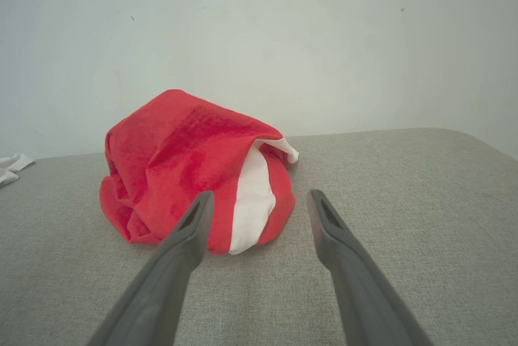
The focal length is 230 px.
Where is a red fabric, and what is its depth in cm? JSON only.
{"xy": [178, 145], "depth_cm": 22.5}
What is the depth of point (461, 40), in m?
0.48
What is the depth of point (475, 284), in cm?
17.2
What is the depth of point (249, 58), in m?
0.53
